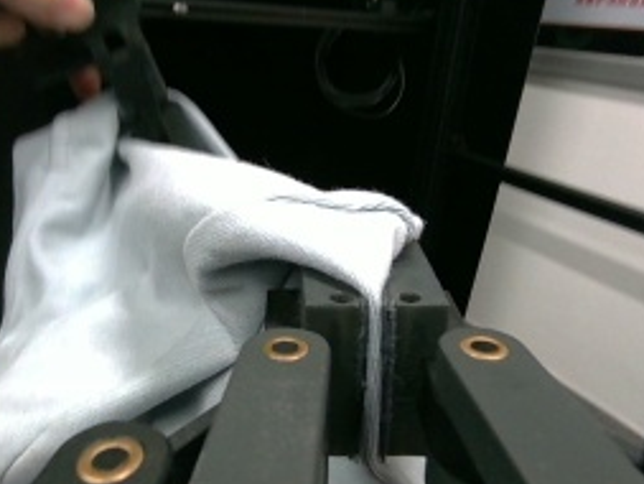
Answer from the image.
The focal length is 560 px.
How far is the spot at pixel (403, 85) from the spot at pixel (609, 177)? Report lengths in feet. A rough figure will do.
approx. 2ft
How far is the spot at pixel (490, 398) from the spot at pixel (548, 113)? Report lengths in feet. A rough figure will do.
approx. 5ft
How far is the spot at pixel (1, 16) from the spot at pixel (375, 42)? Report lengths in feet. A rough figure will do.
approx. 4ft
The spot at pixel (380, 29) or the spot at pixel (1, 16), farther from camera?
the spot at pixel (380, 29)
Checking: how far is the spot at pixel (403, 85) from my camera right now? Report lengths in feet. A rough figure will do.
approx. 5ft
